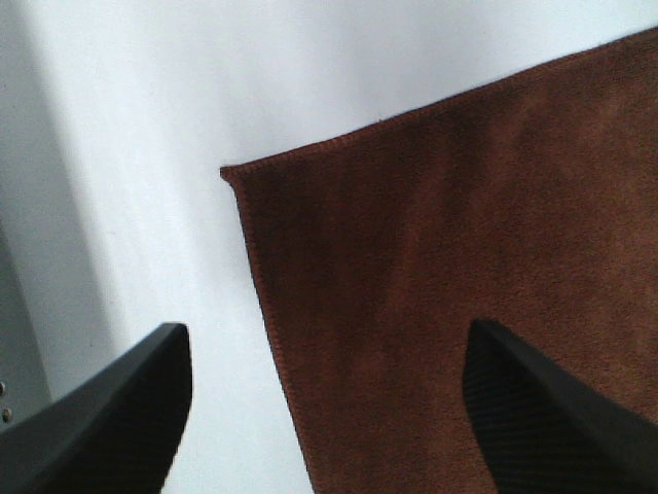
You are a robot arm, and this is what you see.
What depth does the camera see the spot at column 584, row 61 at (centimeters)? That's 21.8 centimeters.
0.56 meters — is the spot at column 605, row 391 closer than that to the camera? yes
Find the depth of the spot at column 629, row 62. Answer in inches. I'd estimate 8.6 inches.
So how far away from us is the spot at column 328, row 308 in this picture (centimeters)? Around 22.9 centimeters.
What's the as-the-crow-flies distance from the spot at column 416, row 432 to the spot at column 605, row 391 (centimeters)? Around 8.5 centimeters.
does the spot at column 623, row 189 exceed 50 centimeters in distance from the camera no
